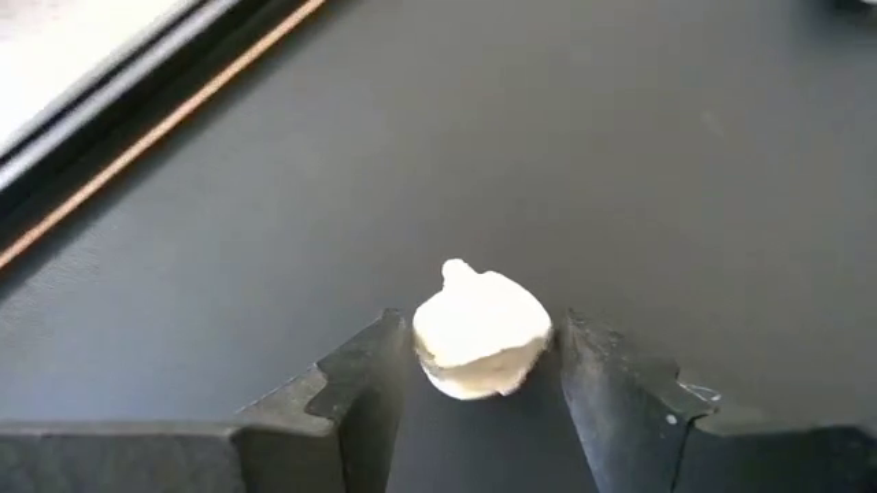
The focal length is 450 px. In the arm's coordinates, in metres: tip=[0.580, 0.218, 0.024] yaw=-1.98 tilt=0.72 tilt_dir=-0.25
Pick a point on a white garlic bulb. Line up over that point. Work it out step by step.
White garlic bulb: at (478, 348)
Spot straight below the gripper: (483, 328)
Gap right in the image ≈ -0.002 m
Gap up in the image ≈ -0.006 m
Image right, in the arm's axes = (cos(yaw), sin(yaw)) = (cos(-1.98), sin(-1.98)) = (-0.398, -0.917)
Image up, in the arm's axes = (-sin(yaw), cos(yaw)) = (0.917, -0.398)
Move = gap right × image right + gap up × image up = -0.002 × (-0.398, -0.917) + (-0.006) × (0.917, -0.398) = (-0.005, 0.004) m
Goal = tip + move = (0.580, 0.218) + (-0.005, 0.004) = (0.575, 0.222) m
Length of the move = √((-0.005)² + 0.004²) = 0.006 m
Lined up before the move (within 0.02 m)? 0.006 < 0.02, so yes
